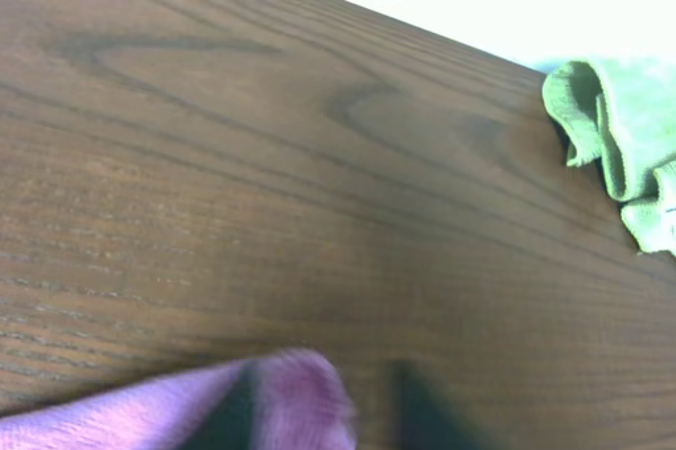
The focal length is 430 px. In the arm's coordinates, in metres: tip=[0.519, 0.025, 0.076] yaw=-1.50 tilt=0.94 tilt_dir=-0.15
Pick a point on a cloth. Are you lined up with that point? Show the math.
Cloth: pixel (126, 430)
Spot straight below the gripper: (266, 416)
Gap right in the image ≈ -0.046 m
Gap up in the image ≈ -0.006 m
Image right, in the arm's axes = (cos(yaw), sin(yaw)) = (cos(-1.50), sin(-1.50)) = (0.071, -0.997)
Image up, in the arm's axes = (-sin(yaw), cos(yaw)) = (0.997, 0.071)
Move = gap right * image right + gap up * image up = -0.046 * (0.071, -0.997) + (-0.006) * (0.997, 0.071) = (-0.009, 0.045) m
Target = tip + move = (0.519, 0.025) + (-0.009, 0.045) = (0.510, 0.070) m
Distance to move = sqrt((-0.009)^2 + 0.045^2) = 0.046 m
Lined up (within 0.02 m)? 0.046 >= 0.02, so no
